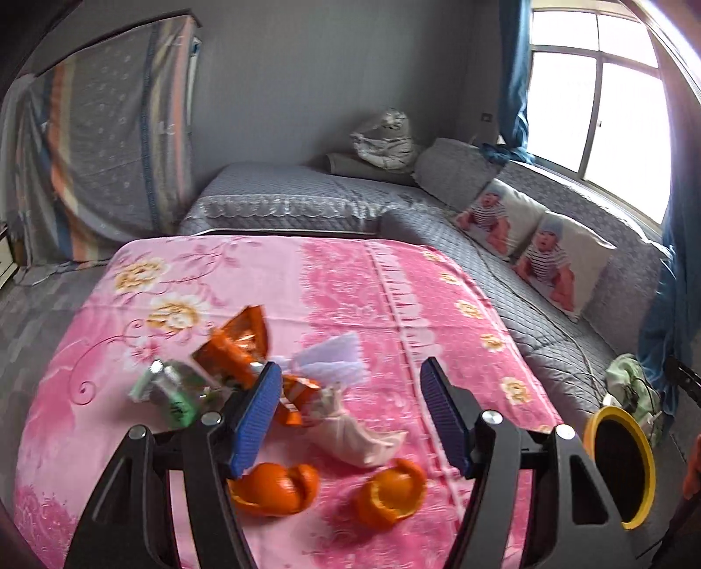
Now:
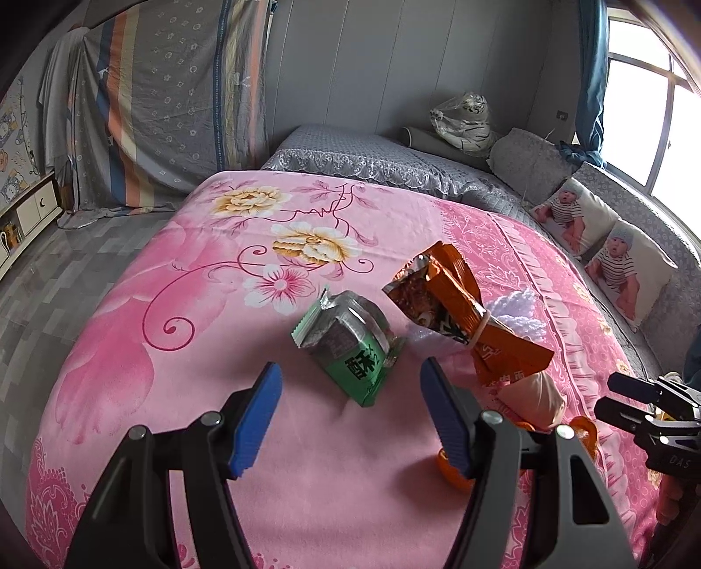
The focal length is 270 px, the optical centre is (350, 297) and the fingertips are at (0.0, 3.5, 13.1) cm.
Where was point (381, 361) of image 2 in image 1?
[195, 409]
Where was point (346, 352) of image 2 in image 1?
[166, 404]
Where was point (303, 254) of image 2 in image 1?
[166, 324]
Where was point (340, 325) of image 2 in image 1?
[157, 386]
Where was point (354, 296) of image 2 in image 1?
[173, 363]
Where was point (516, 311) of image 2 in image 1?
[333, 356]
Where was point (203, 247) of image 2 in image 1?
[103, 324]
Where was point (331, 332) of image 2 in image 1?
[155, 391]
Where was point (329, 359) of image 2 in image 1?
[160, 409]
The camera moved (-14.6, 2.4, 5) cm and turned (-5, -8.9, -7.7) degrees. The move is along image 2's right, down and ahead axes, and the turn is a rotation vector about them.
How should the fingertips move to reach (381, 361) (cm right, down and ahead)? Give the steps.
Same point in image 1: (195, 409)
Lens distortion: too large to triangulate
Estimated depth: about 18.3 cm
Right of the camera = (x - centre x) * depth / focal length = (381 - 350) * 18.3 / 270 = 2.1 cm
Down from the camera = (y - centre y) * depth / focal length = (361 - 297) * 18.3 / 270 = 4.3 cm
Offset = (right, down, depth) - fingertips = (2.1, 4.3, 18.3) - (0.0, 3.5, 13.1) = (2.1, 0.8, 5.2) cm
Between the fingers? no
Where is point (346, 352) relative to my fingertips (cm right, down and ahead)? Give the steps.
Same point in image 1: (166, 404)
Lens distortion: too large to triangulate
Estimated depth: about 17.1 cm
Right of the camera = (x - centre x) * depth / focal length = (346 - 350) * 17.1 / 270 = -0.3 cm
Down from the camera = (y - centre y) * depth / focal length = (352 - 297) * 17.1 / 270 = 3.5 cm
Offset = (right, down, depth) - fingertips = (-0.3, 3.5, 17.1) - (0.0, 3.5, 13.1) = (-0.3, 0.0, 4.0) cm
Between the fingers? no
